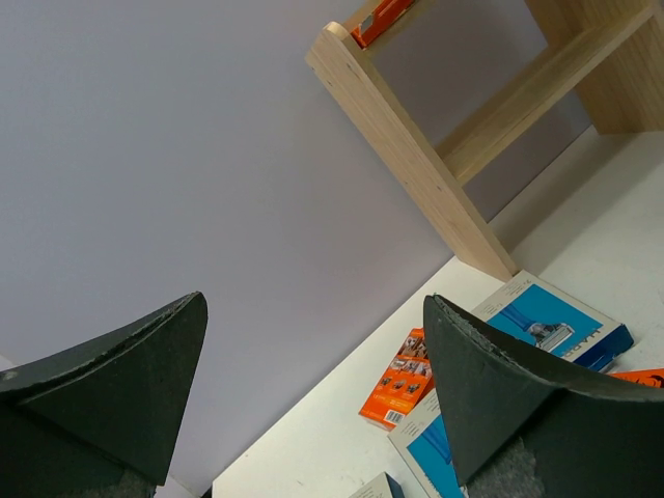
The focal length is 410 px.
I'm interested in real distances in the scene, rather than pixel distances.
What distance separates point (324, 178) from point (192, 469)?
0.626 metres

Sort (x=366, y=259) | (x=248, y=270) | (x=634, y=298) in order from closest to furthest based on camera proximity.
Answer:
(x=634, y=298)
(x=248, y=270)
(x=366, y=259)

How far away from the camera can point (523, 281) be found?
1.955 feet

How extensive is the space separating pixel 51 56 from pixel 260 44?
31.1 cm

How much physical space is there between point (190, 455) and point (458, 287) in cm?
61.4

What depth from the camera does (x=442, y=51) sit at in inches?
29.16

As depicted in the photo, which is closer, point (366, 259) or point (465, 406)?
point (465, 406)

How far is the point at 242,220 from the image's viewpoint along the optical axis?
2.372 ft

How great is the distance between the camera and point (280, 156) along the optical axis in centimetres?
71.6

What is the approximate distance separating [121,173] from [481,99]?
66.3 centimetres

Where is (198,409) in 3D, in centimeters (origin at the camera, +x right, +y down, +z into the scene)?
(-25.2, 29.9, 78.0)

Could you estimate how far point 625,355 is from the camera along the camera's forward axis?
448 millimetres

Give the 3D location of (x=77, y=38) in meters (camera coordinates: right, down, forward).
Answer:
(-0.376, -0.319, 0.600)

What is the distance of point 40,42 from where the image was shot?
58.9 cm

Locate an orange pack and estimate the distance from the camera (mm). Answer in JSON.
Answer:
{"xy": [399, 379], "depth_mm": 630}

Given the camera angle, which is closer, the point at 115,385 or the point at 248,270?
the point at 115,385

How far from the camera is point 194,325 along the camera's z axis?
13.6 centimetres

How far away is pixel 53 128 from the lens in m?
0.617
